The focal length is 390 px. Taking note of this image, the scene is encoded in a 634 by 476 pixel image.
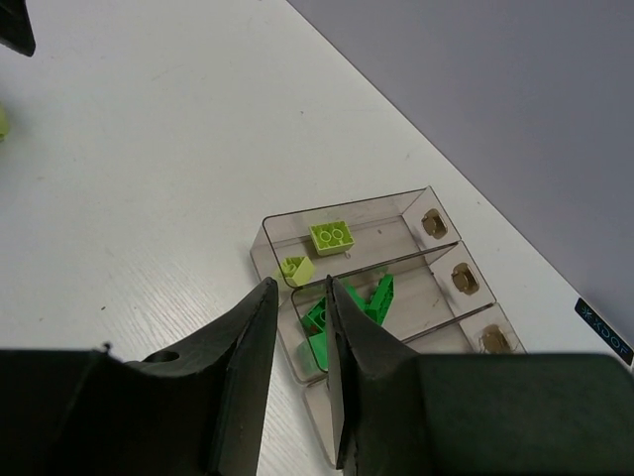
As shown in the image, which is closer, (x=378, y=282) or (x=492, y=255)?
(x=378, y=282)

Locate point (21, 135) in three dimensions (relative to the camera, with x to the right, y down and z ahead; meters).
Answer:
(-0.301, -0.110, 0.390)

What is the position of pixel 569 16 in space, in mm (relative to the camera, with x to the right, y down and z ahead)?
(287, -259, 437)

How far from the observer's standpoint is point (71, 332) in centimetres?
32.5

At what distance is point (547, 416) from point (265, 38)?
0.675 meters

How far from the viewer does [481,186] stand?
0.612 meters

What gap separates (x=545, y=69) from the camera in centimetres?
47.8

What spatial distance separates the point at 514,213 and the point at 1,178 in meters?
0.649

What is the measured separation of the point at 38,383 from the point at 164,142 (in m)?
0.463

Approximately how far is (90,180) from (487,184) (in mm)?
542

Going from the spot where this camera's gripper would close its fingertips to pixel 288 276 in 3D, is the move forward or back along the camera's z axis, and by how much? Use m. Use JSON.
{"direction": "forward", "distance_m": 0.247}

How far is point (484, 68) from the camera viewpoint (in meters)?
0.524

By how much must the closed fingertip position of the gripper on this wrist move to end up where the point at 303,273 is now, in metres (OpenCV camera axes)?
(-0.008, 0.013, 0.244)

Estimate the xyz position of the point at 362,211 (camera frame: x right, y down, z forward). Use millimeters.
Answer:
(53, -38, 461)

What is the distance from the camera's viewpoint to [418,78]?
0.594m

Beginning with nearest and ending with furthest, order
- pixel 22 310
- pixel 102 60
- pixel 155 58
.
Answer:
pixel 22 310, pixel 102 60, pixel 155 58

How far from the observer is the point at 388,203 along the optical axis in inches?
18.68

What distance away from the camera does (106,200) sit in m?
0.390

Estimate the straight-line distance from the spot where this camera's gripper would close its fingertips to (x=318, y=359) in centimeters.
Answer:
22.3

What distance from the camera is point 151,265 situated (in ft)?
1.235

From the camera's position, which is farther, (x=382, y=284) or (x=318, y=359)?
(x=382, y=284)

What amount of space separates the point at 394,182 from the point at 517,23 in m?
0.244

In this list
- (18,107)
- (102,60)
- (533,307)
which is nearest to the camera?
(18,107)

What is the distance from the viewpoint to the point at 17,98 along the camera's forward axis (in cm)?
40.8

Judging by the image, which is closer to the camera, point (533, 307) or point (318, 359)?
point (318, 359)

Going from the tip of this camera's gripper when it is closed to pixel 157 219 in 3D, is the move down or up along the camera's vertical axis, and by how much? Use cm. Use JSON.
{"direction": "up", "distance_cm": 4.2}

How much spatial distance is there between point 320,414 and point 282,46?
0.538m
